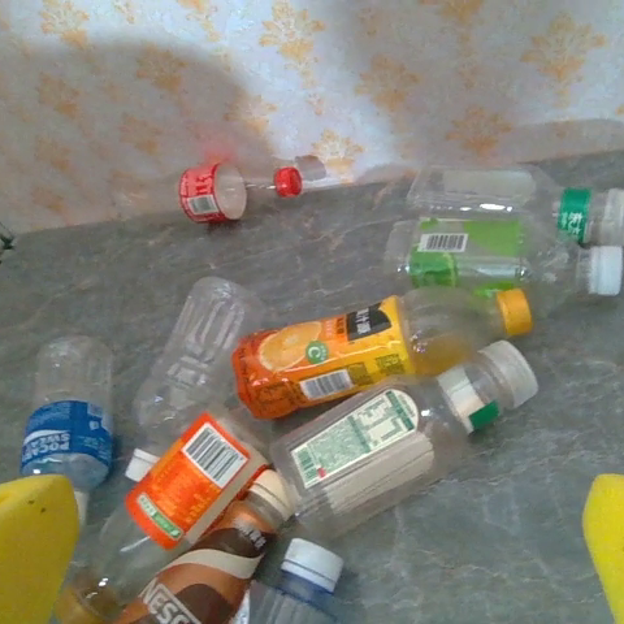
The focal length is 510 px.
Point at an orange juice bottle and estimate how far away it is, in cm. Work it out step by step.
Location: (350, 358)
Edge pixels: (236, 383), (527, 305)
Size in pixels = sqrt((527 - 236)^2 + (383 - 305)^2) = 301 px
True size: about 20.1 cm
Distance = focal length * true size / size in pixels = 510 * 20.1 / 301 = 34.1 cm
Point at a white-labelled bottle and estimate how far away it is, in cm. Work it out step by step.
Location: (389, 449)
Edge pixels: (290, 496), (529, 366)
Size in pixels = sqrt((529 - 290)^2 + (496 - 366)^2) = 272 px
True size: about 15.9 cm
Distance = focal length * true size / size in pixels = 510 * 15.9 / 272 = 29.8 cm
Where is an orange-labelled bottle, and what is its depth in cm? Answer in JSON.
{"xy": [182, 488], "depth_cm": 31.3}
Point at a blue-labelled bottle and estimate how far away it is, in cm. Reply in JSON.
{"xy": [68, 421], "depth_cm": 38.1}
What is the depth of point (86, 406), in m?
0.398
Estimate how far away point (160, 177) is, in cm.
60.8
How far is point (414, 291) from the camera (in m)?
0.348
